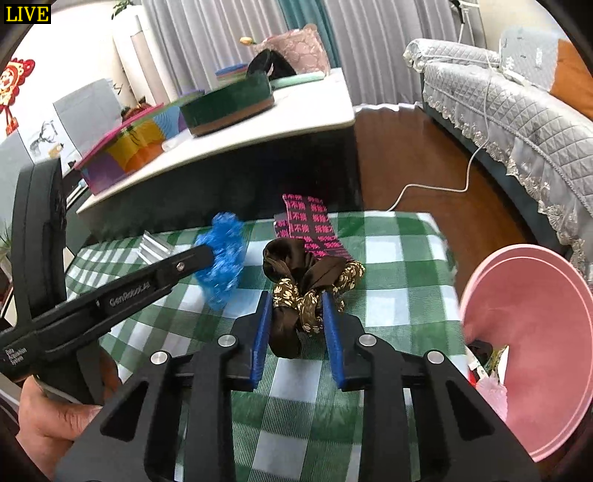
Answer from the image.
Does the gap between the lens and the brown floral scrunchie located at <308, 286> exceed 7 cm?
Yes
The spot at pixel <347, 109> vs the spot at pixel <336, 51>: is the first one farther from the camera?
No
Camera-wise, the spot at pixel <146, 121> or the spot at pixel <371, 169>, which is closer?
The spot at pixel <146, 121>
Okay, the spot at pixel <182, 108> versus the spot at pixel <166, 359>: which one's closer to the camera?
The spot at pixel <166, 359>
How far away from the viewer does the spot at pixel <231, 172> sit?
22.3 cm
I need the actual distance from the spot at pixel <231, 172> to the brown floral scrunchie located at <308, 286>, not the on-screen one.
15.2 cm
